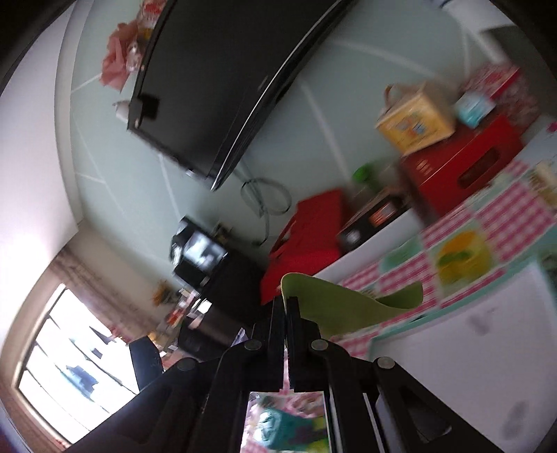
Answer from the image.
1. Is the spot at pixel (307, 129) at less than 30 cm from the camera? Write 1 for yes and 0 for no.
0
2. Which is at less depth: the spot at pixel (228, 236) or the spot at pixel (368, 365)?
The spot at pixel (368, 365)
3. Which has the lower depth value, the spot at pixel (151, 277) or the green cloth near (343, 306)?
The green cloth near (343, 306)
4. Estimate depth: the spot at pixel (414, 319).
28.5 cm
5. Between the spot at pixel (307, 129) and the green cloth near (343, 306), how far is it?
67.3 cm
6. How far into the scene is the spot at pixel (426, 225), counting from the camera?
42.4 cm
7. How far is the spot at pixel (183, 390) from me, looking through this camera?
5.3 cm
